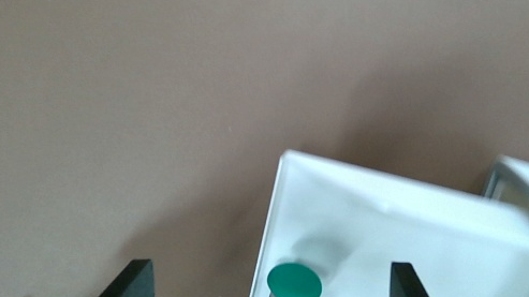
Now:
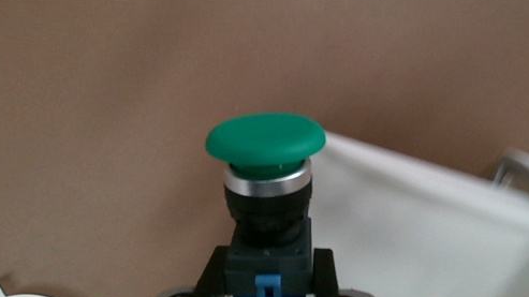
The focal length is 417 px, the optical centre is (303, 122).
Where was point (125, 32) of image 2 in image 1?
[118, 65]
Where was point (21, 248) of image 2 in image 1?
[38, 272]
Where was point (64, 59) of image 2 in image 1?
[63, 93]
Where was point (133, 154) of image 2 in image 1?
[135, 180]
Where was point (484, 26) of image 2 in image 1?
[468, 37]
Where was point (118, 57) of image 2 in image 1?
[113, 89]
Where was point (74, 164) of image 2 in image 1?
[80, 192]
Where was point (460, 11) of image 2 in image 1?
[443, 24]
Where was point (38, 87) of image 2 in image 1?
[40, 121]
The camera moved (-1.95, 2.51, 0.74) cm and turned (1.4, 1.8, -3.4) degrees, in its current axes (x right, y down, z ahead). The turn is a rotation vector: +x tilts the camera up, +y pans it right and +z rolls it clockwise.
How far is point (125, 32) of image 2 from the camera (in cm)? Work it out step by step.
Match in image 1: (118, 65)
Lens distortion: small
With the camera's turn undone = (118, 65) rotated by (-1.4, -1.8, 3.4) degrees = (106, 63)
Shift in y = 63 − 32 = 31 px
Pixels from centre = 63 − 122 = -59 px
Depth = (focal length × move down − pixels from centre × move ahead) / shift = (417 × 2.51 − (-59) × 0.74) / 31 = (1046.67 − (-43.66)) / 31 = 1090.33 / 31 = 35.2 cm
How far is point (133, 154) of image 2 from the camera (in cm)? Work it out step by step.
Match in image 1: (135, 180)
Lens distortion: small
With the camera's turn undone = (135, 180) rotated by (-1.4, -1.8, 3.4) degrees = (115, 181)
Shift in y = 181 − 154 = 27 px
Pixels from centre = 181 − 122 = 59 px
Depth = (focal length × move down − pixels from centre × move ahead) / shift = (417 × 2.51 − 59 × 0.74) / 27 = (1046.67 − 43.66) / 27 = 1003.01 / 27 = 37.1 cm
